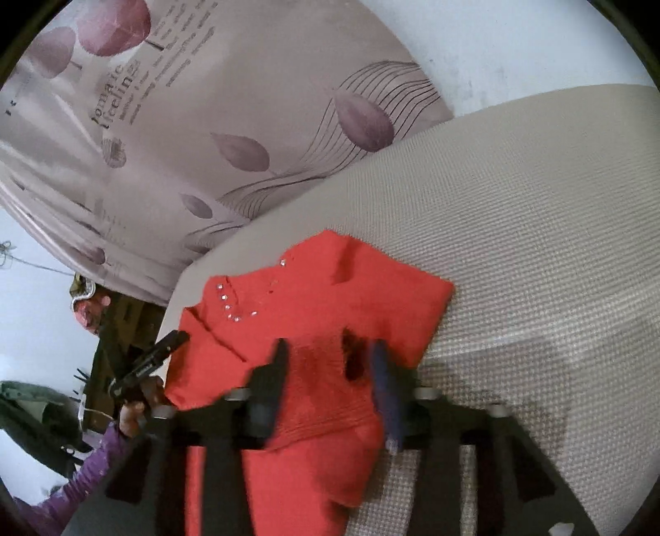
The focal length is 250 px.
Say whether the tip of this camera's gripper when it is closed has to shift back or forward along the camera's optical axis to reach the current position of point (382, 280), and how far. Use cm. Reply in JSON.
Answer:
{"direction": "forward", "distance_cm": 3.6}

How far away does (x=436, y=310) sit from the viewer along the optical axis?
0.133 m

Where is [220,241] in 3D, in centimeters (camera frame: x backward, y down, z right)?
(-53.6, -8.3, -24.5)

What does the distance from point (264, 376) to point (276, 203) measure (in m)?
0.328

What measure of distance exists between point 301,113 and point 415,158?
13.2 cm

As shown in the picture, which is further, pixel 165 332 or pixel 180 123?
pixel 165 332

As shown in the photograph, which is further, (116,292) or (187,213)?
(116,292)

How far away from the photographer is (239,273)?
1.179 ft

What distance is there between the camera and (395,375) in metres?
0.089

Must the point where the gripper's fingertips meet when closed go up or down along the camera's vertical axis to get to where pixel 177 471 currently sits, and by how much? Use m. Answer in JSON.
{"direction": "down", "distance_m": 0.022}

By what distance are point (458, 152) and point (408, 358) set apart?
0.169m

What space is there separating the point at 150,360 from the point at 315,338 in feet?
0.865

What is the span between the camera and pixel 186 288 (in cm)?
57.1

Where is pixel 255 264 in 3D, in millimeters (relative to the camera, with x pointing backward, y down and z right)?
(-333, -19, -99)

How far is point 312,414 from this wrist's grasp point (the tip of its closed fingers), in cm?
4.7

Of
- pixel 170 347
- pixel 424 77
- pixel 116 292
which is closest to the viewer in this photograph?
pixel 424 77

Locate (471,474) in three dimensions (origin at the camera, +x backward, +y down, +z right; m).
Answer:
(-0.078, 0.093, 0.067)

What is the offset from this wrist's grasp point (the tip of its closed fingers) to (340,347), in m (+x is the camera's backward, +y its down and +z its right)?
(-0.021, 0.006, 0.007)

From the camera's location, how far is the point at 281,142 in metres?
0.271

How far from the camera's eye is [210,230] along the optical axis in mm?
509

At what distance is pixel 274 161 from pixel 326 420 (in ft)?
0.965

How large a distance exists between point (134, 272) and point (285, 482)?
0.937 m

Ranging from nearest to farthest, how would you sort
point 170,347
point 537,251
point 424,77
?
point 537,251 < point 424,77 < point 170,347

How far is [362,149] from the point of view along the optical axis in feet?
0.892

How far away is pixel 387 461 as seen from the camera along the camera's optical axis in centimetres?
10.9

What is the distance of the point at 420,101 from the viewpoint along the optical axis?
19.6 centimetres

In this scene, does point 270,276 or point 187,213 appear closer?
point 270,276
